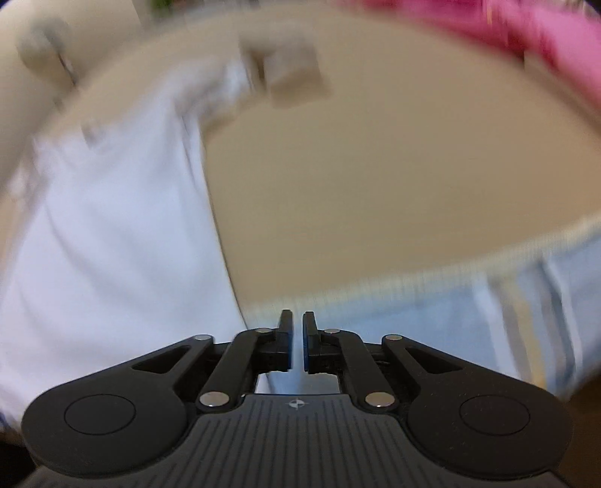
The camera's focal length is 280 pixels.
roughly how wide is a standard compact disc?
a standard cd is about 12 cm across.

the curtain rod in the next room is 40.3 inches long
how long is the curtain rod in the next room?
40.3 inches

Tell me if the striped pale-blue sheet @ (470,323) is beyond 4 inches from the camera. Format: JSON
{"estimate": true}

I'm wondering how far the white shirt @ (113,244) is from point (422,461). Answer in inches. Format: JSON
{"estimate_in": 14.1}

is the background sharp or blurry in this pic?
pretty blurry

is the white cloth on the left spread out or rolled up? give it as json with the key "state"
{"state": "spread out"}

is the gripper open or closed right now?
it's almost fully closed, with just a thin gap between the fingertips.

